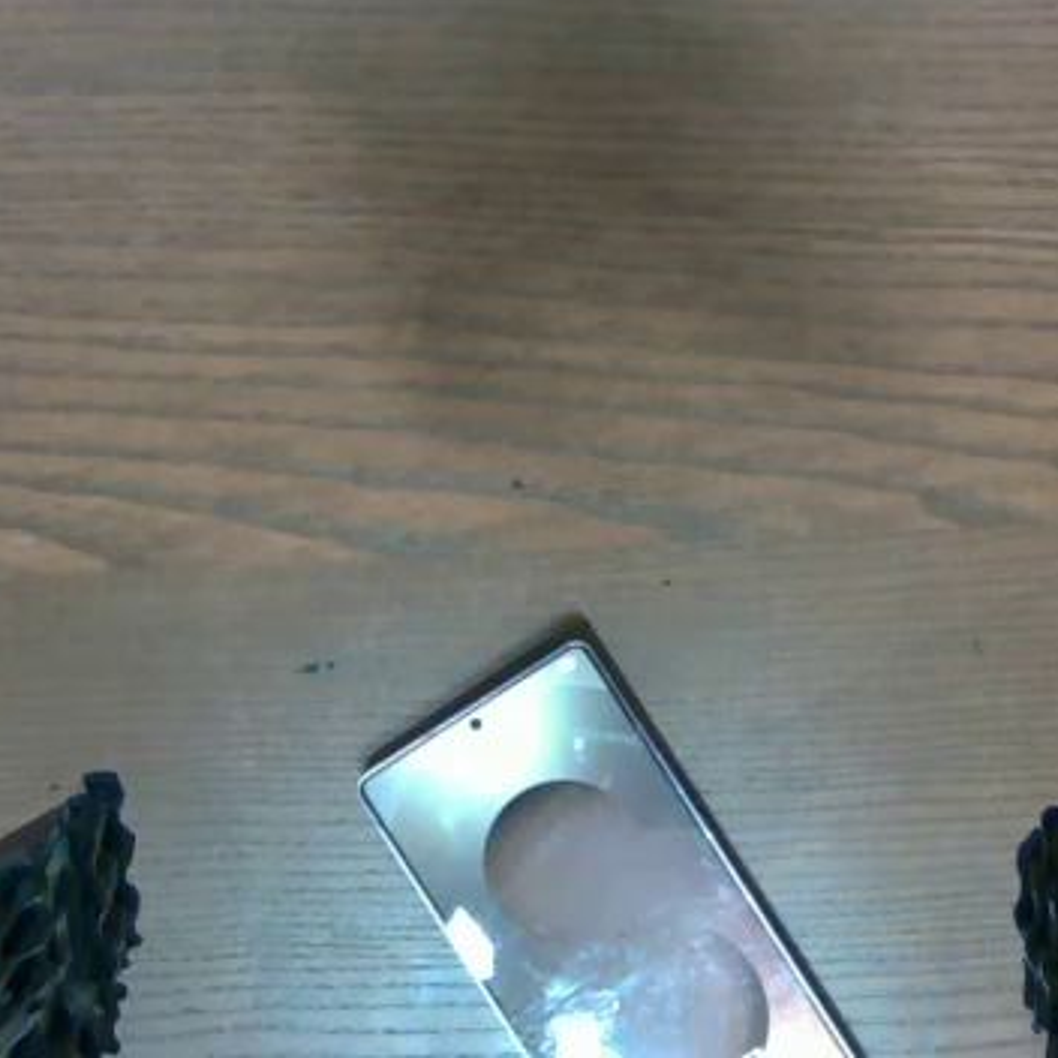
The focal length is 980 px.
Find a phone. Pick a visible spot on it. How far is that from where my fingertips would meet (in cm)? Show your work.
Where the fingertips would meet: at (596, 864), depth ≈ 9.5 cm
Phone: at (614, 936), depth ≈ 27.6 cm
Ahead = object depth - fingertip depth = 27.6 - 9.5 = 18.1 cm
Right of the fingertips ≈ 0.3 cm
Down from the fingertips ≈ 8.5 cm
Distance = √(ahead² + right² + down²) = √(18.1² + 0.3² + 8.5²) = 20.0 cm
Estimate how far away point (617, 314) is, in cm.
29.3
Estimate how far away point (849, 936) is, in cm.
28.7
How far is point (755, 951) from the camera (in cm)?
27.7
